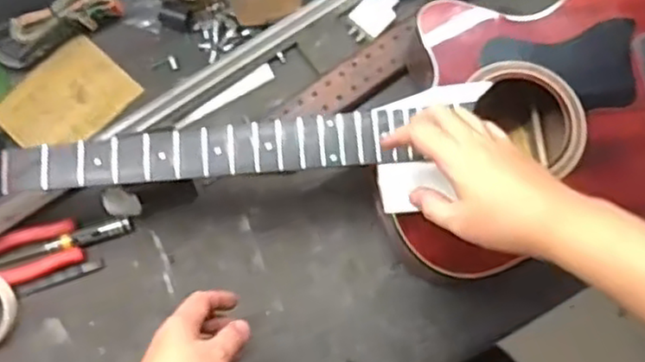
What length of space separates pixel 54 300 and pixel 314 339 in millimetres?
282

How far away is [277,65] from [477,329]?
1.238 ft

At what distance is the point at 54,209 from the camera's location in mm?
761

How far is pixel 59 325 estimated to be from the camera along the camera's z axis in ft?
2.460

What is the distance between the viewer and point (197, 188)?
0.765m

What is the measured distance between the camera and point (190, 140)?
2.241 ft

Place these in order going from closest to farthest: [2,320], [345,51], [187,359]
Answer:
[187,359] < [2,320] < [345,51]

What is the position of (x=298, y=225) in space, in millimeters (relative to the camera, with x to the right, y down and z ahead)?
(-26, 48, 769)

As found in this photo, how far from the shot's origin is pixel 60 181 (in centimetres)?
67.8

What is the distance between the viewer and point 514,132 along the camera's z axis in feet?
2.614

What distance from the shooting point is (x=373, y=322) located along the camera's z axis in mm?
750

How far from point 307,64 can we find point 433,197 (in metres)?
0.299

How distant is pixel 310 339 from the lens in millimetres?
743

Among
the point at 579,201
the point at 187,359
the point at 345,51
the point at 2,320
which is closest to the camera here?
the point at 579,201

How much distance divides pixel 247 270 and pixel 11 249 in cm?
25.3

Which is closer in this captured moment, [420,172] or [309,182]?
[420,172]

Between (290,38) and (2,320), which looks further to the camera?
(290,38)

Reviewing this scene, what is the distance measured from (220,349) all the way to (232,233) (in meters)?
0.180

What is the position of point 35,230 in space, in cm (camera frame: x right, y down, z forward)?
(-31.0, 5.2, 75.9)

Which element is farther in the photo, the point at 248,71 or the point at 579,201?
the point at 248,71

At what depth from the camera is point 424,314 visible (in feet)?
2.458

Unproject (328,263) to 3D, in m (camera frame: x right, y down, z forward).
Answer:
(0.008, 0.091, 0.764)

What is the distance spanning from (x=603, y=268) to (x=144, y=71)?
0.564 m
